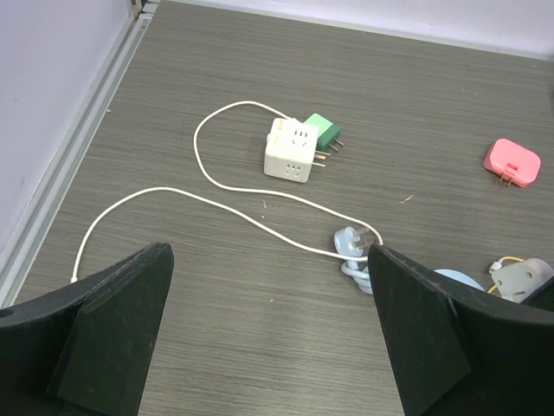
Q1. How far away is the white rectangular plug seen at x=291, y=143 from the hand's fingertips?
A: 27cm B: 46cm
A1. A: 27cm

